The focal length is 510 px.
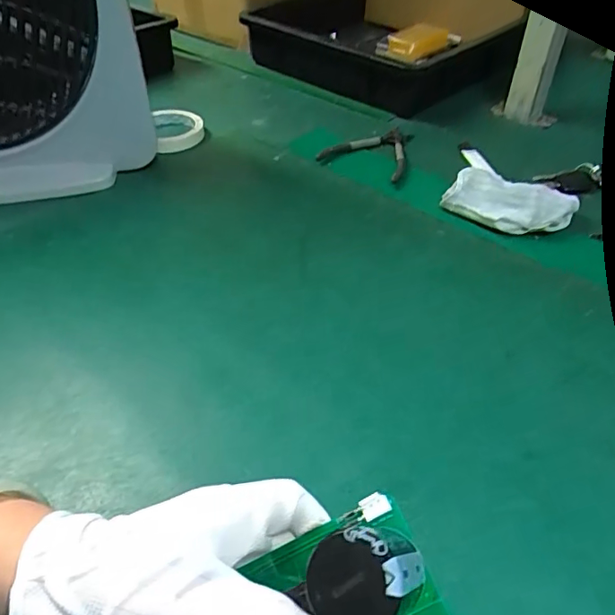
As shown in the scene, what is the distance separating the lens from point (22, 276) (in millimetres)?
466

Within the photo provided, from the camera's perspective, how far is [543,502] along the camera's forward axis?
0.319 meters

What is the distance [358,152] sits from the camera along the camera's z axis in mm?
648

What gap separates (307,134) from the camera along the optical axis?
26.83 inches

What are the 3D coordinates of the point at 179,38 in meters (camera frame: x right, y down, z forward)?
(-0.222, -0.469, 0.887)

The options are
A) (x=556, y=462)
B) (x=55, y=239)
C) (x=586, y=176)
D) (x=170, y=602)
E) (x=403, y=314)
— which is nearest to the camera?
(x=170, y=602)

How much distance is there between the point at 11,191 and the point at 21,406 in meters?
0.287

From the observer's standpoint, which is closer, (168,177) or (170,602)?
(170,602)

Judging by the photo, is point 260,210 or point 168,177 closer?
point 260,210

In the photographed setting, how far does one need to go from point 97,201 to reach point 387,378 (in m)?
0.392

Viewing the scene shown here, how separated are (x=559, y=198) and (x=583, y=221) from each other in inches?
2.04

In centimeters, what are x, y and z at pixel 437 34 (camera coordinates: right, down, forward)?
(22.7, -47.5, 88.7)

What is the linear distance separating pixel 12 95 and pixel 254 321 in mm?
356

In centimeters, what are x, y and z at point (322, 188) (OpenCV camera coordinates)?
(1.7, -13.4, 57.7)

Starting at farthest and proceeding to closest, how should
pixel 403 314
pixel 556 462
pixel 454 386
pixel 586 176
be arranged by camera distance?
pixel 586 176 > pixel 403 314 > pixel 454 386 > pixel 556 462

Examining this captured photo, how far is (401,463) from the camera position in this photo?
337 mm

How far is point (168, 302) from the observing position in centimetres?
45.0

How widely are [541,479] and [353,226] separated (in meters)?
0.289

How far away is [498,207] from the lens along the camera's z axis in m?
0.526

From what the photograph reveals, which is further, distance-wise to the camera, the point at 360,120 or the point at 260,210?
the point at 360,120

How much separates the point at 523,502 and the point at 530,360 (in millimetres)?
124

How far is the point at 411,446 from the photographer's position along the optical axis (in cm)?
34.4

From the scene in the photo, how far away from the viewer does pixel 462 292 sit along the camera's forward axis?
0.449 meters
